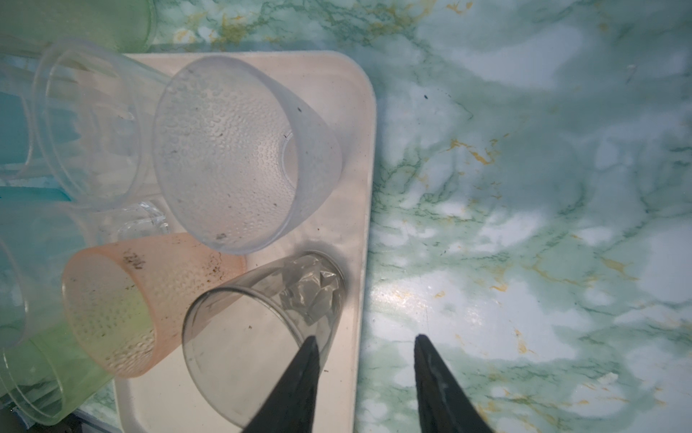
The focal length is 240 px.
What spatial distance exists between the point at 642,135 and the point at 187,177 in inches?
9.20

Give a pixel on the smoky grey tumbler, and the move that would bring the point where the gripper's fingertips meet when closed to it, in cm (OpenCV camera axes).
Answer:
(254, 337), offset (-7.4, 3.1, 6.9)

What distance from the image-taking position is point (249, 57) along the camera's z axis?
6.43 inches

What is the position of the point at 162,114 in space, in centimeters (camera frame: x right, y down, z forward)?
(-8.6, -3.8, 10.2)

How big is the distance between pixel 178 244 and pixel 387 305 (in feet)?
0.48

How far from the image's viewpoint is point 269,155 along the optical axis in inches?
6.53

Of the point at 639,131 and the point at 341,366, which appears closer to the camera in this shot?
the point at 639,131

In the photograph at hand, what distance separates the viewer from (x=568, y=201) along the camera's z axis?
0.14 meters

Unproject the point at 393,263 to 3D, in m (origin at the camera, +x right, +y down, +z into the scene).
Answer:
(0.021, 0.036, 0.175)

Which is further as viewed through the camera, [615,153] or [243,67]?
[615,153]

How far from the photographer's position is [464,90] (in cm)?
14.5

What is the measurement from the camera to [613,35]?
4.91 inches

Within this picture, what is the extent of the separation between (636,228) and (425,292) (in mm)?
123

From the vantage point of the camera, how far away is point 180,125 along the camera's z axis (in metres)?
0.11

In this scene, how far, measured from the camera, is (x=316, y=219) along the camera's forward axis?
180 mm

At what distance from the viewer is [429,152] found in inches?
6.14

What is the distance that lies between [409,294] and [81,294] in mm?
206
